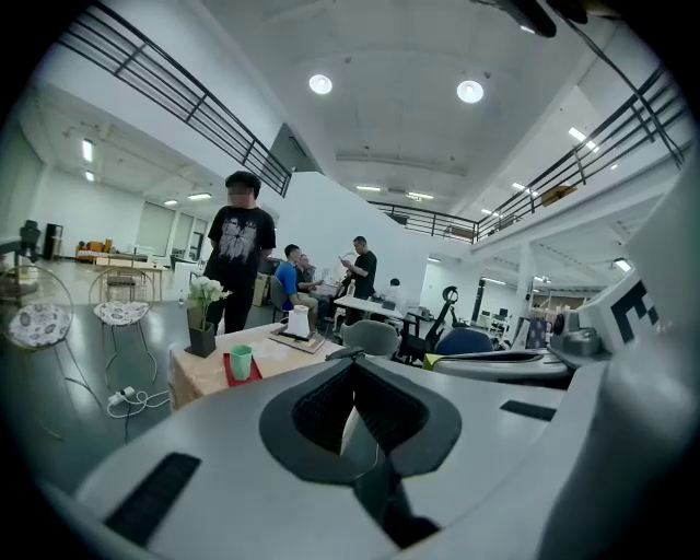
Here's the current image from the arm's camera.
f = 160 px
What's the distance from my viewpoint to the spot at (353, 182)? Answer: Roughly 5.88 metres from the viewpoint.
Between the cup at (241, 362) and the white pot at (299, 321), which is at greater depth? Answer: That would be the white pot.
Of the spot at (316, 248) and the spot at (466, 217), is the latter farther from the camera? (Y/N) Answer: Y
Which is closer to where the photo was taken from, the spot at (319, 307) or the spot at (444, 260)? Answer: the spot at (319, 307)
